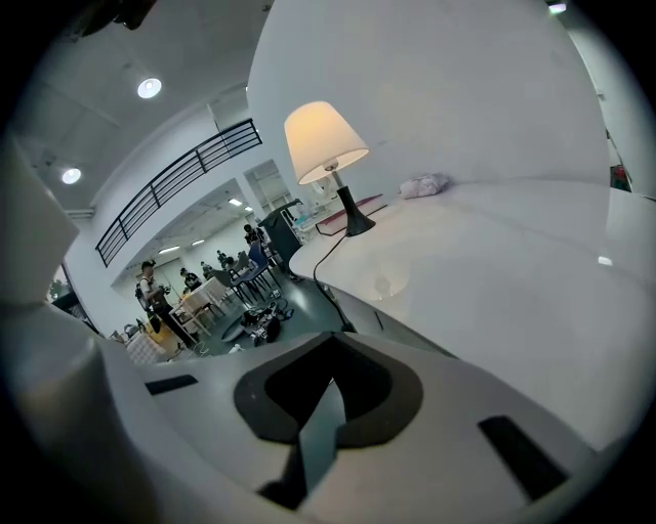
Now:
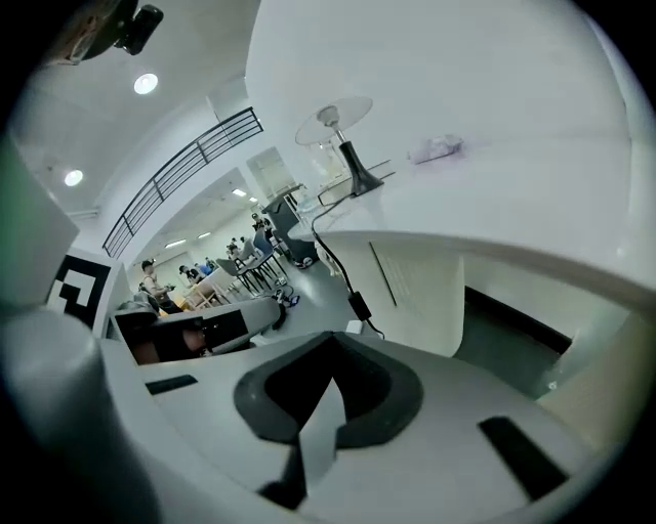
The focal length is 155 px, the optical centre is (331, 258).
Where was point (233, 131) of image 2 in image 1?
[232, 142]
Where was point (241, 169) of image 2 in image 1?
[238, 180]
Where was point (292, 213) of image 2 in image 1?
[289, 229]
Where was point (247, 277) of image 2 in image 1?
[241, 288]
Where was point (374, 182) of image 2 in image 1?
[368, 225]
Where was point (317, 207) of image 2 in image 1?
[313, 229]
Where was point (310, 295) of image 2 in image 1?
[303, 308]
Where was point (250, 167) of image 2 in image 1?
[247, 178]
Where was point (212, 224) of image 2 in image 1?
[206, 232]
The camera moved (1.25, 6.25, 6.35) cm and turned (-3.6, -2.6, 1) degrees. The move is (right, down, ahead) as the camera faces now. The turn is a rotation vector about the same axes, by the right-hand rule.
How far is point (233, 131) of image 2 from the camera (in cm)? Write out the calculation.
Match in image 1: (232, 142)
Lens distortion: too large to triangulate
Estimated depth ~ 267.3 cm
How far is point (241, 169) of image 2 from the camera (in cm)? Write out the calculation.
Match in image 1: (238, 180)
Lens distortion: too large to triangulate
Estimated depth ~ 293.4 cm
